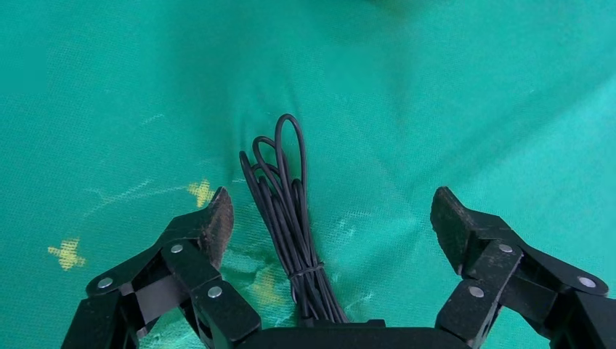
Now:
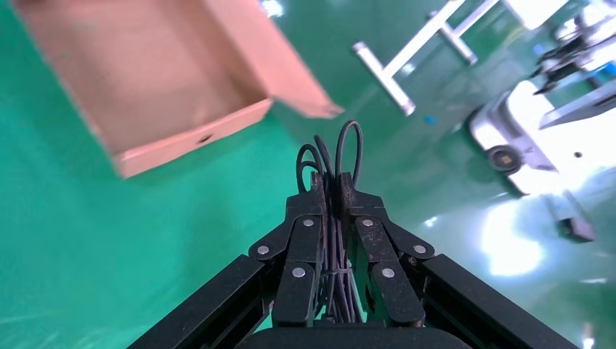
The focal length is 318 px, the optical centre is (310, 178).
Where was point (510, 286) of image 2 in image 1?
out of view
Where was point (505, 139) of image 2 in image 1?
out of view
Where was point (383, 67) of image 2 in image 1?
out of view
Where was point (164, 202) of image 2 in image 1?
[416, 33]
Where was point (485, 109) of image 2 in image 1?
out of view
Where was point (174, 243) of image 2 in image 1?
[437, 97]
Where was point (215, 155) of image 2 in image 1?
out of view
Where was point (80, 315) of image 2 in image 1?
[326, 186]
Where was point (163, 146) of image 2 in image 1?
out of view
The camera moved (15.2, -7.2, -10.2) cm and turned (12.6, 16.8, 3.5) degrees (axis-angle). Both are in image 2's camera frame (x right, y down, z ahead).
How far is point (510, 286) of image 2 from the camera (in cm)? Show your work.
In image 1: out of view, so can't triangulate
Depth ≈ 152.0 cm
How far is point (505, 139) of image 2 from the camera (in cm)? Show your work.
In image 1: out of view, so can't triangulate
Depth ≈ 171.4 cm
